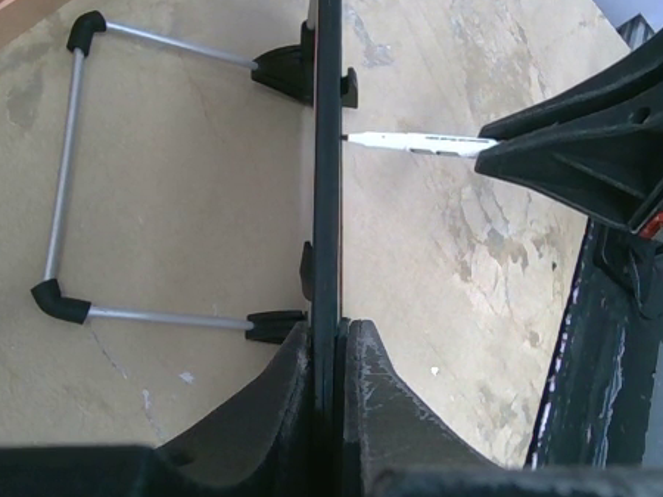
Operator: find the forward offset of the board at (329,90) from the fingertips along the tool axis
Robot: 1.9 inches
